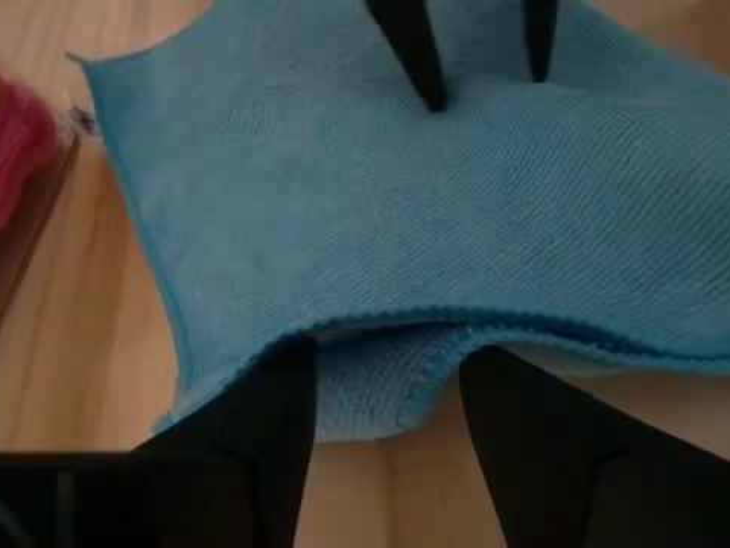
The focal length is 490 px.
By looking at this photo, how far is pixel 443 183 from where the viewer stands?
0.158 metres

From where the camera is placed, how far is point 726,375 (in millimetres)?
118

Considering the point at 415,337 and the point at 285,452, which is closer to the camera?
the point at 285,452

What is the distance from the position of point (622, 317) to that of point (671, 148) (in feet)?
0.156

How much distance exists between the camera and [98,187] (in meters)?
0.247

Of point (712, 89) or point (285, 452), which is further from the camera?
point (712, 89)

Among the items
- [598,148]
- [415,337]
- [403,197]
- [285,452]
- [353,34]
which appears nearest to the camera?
[285,452]

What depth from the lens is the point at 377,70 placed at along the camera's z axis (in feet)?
0.619

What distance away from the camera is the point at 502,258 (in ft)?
0.457

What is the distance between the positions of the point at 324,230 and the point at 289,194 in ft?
0.079

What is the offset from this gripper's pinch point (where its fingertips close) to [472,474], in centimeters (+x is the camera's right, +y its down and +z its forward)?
(2.0, 3.2, 1.9)

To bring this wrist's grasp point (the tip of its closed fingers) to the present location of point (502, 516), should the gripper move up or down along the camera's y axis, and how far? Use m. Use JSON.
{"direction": "down", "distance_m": 0.022}

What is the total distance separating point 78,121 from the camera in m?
0.285

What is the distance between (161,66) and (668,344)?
9.50 inches

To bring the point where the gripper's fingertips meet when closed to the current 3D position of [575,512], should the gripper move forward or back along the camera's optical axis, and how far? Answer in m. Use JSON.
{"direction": "back", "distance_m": 0.046}

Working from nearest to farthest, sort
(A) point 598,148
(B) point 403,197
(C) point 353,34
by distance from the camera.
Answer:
(A) point 598,148 → (B) point 403,197 → (C) point 353,34

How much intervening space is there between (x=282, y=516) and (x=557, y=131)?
0.129 metres

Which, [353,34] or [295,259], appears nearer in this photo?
[295,259]

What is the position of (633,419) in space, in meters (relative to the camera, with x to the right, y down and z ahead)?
(0.037, 0.020, 0.069)

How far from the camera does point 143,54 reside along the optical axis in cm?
24.6

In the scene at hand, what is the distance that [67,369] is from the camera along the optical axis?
0.193 m

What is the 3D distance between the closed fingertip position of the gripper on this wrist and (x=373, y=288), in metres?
0.043

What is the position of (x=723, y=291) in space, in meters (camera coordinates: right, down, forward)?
(0.086, 0.004, 0.119)

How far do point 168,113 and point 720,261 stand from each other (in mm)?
217

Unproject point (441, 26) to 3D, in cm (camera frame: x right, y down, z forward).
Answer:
(2.8, -9.0, 18.0)

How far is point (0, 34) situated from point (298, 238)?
400mm

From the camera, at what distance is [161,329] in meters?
0.186
